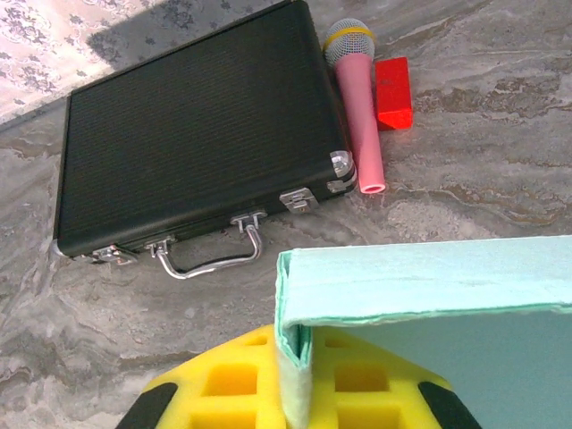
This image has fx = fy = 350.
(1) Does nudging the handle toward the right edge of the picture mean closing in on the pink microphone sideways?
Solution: yes
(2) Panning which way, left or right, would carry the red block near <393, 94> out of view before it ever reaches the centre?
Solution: left
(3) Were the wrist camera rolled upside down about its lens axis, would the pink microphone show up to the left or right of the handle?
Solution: left
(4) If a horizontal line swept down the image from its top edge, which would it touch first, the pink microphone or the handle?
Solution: the pink microphone
